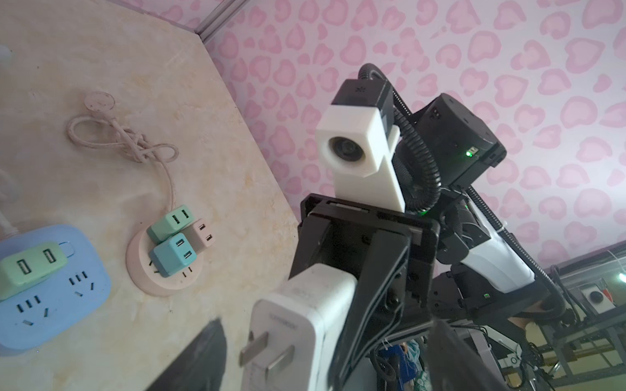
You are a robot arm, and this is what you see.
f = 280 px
Does the surface at 462,90 lie beyond 400 millimetres of the camera? (Y/N)
Y
Does the surface at 322,208 lie beyond 400 millimetres of the camera? (Y/N)
N
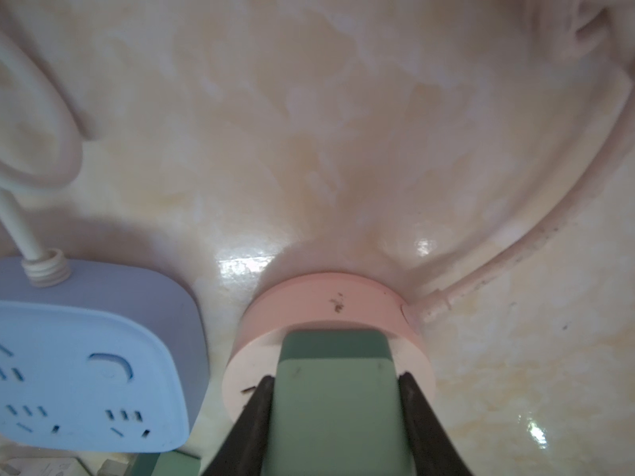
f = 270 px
Does the surface at 57,146 lie beyond 40 millimetres of the camera? (Y/N)
Y
Does the surface at 376,147 lie beyond 52 millimetres of the camera? (Y/N)
Y
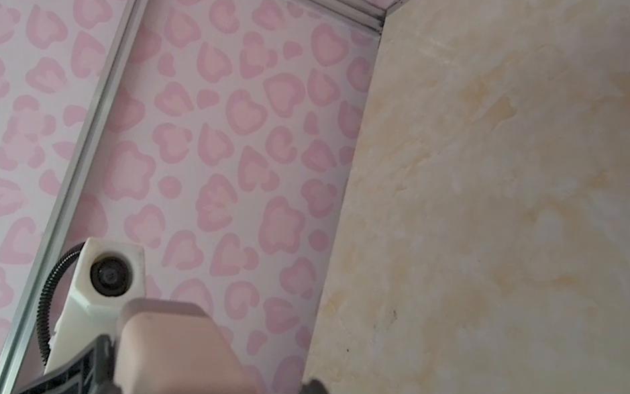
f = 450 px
Does the surface at 427,167 lie beyond 1000 millimetres of the camera? (Y/N)
N
Does the surface at 111,287 lie beyond 150 millimetres of the camera? (Y/N)
Y
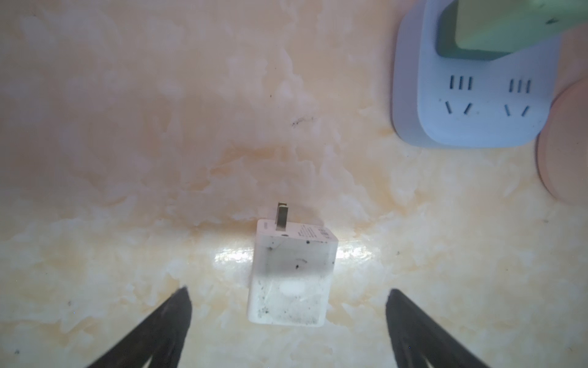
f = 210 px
Does the surface at 64,235 lie beyond 90 millimetres of the camera? (Y/N)
Y
Does the surface at 410,212 lie beyond 120 millimetres of the camera? (Y/N)
Y
